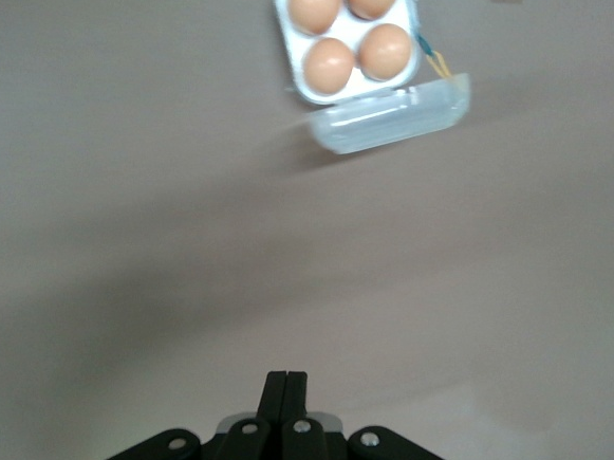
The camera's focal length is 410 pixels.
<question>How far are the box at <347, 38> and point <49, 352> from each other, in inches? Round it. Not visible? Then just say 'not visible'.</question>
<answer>Estimated: 17 inches.</answer>
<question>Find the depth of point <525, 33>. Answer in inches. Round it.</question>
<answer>Looks like 14 inches.</answer>
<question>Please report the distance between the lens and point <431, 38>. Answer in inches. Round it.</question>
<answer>14 inches, roughly.</answer>
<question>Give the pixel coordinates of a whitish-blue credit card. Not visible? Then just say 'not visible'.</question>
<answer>not visible</answer>
